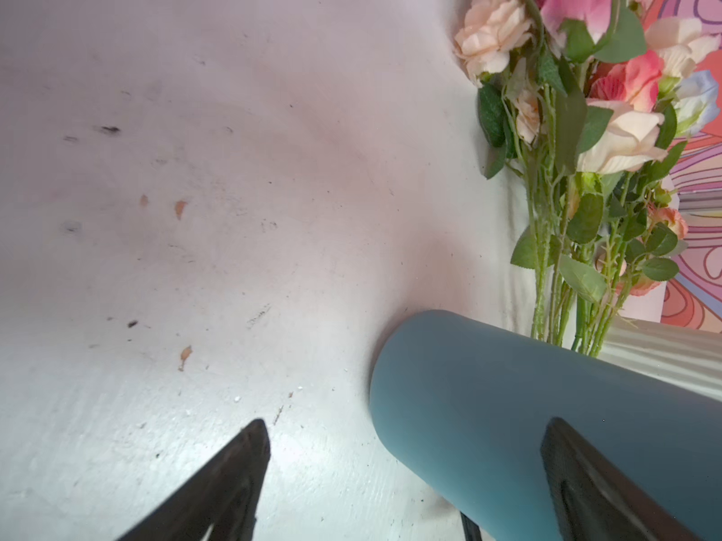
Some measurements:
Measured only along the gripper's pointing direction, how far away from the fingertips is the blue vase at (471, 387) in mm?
44

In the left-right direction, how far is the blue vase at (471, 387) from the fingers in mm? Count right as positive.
+32

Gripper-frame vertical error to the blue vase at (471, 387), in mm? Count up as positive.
-28

